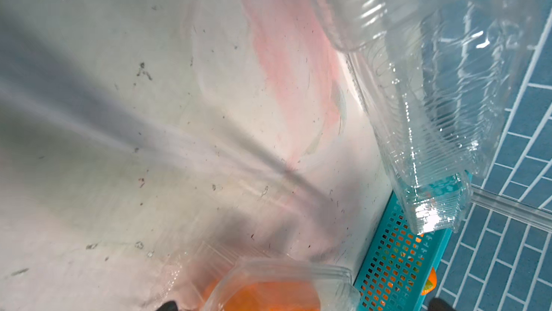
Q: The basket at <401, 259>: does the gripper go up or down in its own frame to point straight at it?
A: down
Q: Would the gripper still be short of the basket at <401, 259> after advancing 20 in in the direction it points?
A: no
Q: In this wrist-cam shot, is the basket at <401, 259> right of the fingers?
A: yes
